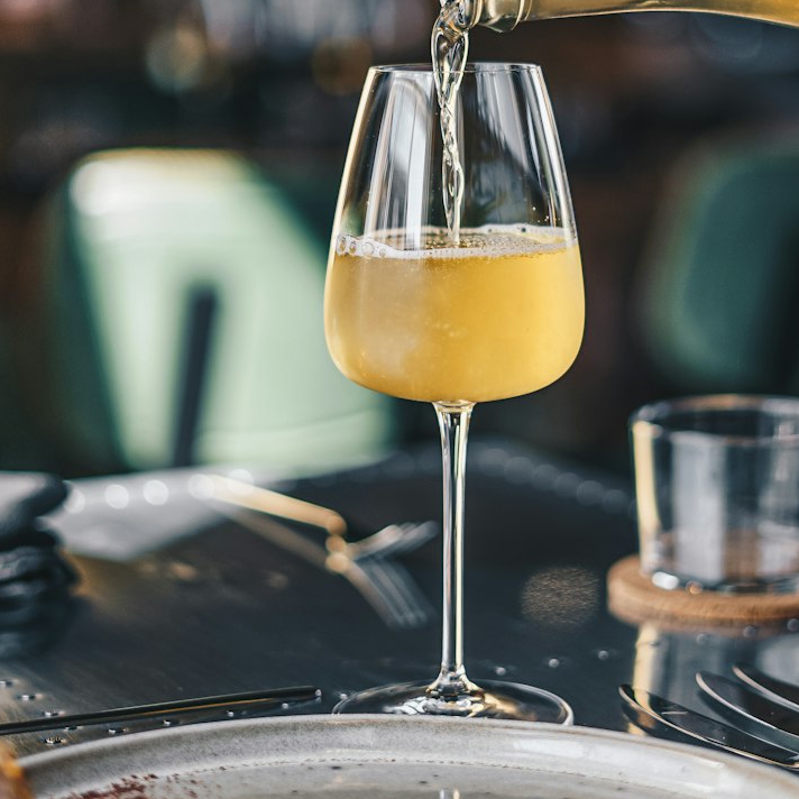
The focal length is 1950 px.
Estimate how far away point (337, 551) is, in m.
1.16
